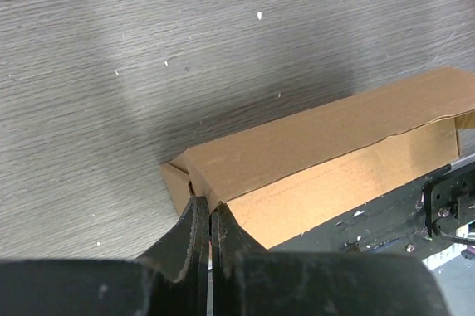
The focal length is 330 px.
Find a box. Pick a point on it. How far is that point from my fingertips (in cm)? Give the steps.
Where the fingertips would meet: pixel (209, 207), depth ≈ 14.9 cm
Box: pixel (307, 145), depth ≈ 15.9 cm
Ahead = object depth - fingertip depth = 15.9 - 14.9 = 1.0 cm
Right of the fingertips ≈ 4.8 cm
Down from the fingertips ≈ -2.9 cm
Total distance = √(ahead² + right² + down²) = √(1.0² + 4.8² + (-2.9)²) = 5.7 cm
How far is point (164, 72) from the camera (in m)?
0.229
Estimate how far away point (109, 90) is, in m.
0.220
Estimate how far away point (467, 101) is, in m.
0.175
